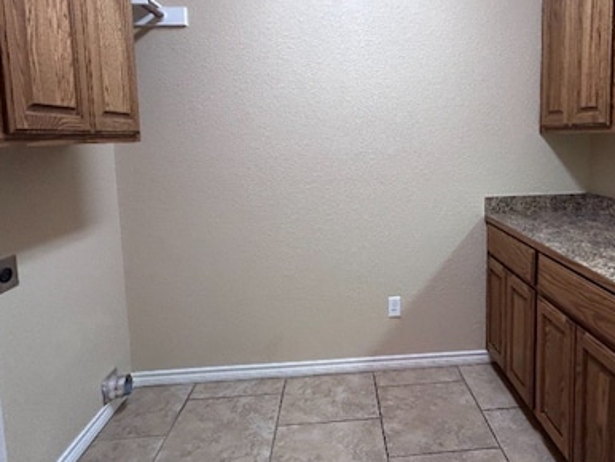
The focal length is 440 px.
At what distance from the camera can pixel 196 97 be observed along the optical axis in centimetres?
240

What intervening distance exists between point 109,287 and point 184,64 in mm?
1221

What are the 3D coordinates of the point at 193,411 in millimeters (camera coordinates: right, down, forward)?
(-544, 885, 2465)

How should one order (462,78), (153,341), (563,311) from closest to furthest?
(563,311)
(462,78)
(153,341)

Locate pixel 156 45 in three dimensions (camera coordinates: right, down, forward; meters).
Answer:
(-0.78, -0.99, 2.35)

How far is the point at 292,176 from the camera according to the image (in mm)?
2478

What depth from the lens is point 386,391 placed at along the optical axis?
8.06ft

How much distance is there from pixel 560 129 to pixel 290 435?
2028 millimetres

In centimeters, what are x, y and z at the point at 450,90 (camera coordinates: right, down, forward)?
(81, -80, 232)

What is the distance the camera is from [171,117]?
7.99 feet

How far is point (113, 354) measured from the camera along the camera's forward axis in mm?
2548

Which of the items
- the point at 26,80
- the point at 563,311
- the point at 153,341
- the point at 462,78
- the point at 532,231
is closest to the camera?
the point at 26,80

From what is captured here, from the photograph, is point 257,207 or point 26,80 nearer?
point 26,80

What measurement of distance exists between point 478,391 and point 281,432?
3.41 ft

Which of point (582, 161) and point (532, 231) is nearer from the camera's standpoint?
point (532, 231)

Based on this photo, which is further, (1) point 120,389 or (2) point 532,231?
(1) point 120,389

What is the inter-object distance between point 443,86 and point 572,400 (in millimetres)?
1629

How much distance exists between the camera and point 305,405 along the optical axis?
94.8 inches

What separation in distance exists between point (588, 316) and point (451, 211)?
1110 millimetres

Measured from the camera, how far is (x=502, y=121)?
235cm

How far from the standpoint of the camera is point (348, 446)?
2.08 meters

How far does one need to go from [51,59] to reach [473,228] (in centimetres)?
212

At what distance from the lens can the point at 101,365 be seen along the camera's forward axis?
2.42m
